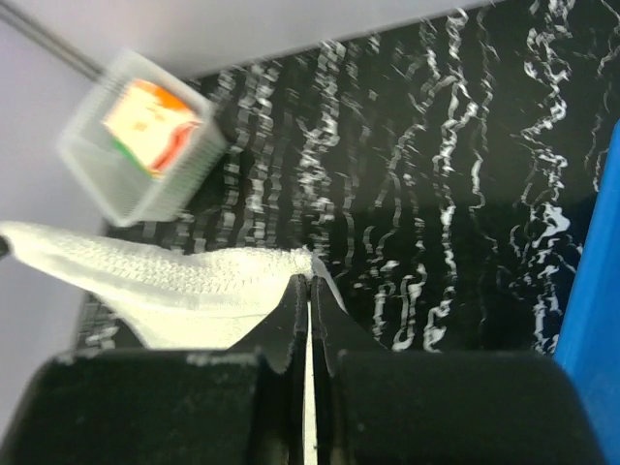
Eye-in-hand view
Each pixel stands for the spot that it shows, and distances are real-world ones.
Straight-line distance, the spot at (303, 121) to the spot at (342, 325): 61.3 centimeters.
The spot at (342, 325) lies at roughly 9.5 centimeters from the camera.
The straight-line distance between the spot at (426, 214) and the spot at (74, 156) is 71.1 centimeters.
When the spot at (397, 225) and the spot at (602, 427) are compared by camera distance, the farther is the spot at (397, 225).
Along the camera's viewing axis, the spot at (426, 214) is 52.4 centimeters out.
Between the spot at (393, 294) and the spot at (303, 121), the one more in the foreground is the spot at (393, 294).
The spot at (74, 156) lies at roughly 77.6 centimeters from the camera.
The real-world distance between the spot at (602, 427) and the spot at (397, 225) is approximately 31.3 centimeters.
